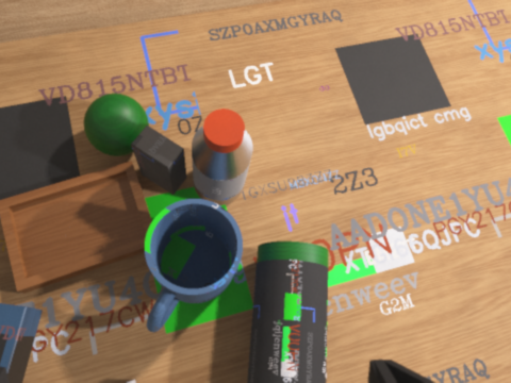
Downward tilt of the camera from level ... 70°
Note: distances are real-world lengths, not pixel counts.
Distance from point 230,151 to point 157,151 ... 6.7 cm
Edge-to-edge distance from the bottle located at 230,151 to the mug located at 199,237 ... 2.3 cm
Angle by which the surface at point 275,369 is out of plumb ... 63°
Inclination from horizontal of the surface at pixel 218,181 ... 90°
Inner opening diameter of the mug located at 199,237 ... 6.3 cm
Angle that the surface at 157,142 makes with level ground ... 0°
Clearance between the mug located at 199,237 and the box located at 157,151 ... 3.3 cm
